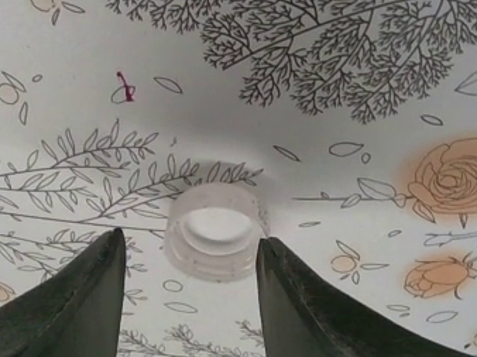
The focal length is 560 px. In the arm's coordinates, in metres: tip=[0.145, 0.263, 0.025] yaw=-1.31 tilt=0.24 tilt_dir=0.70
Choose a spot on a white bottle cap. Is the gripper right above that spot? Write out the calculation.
White bottle cap: pixel (216, 229)
Going straight down, the gripper lands at: (194, 215)
Gap right in the picture ≈ 0.007 m
Gap up in the picture ≈ -0.004 m
Picture right, in the arm's axes = (cos(yaw), sin(yaw)) = (cos(-1.31), sin(-1.31)) = (0.258, -0.966)
Picture up, in the arm's axes = (-sin(yaw), cos(yaw)) = (0.966, 0.258)
Move = gap right * picture right + gap up * picture up = 0.007 * (0.258, -0.966) + (-0.004) * (0.966, 0.258) = (-0.002, -0.008) m
New position = tip + move = (0.145, 0.263) + (-0.002, -0.008) = (0.143, 0.255) m
Length of the move = sqrt((-0.002)^2 + (-0.008)^2) = 0.008 m
Lined up (within 0.02 m)? 0.008 < 0.02, so yes
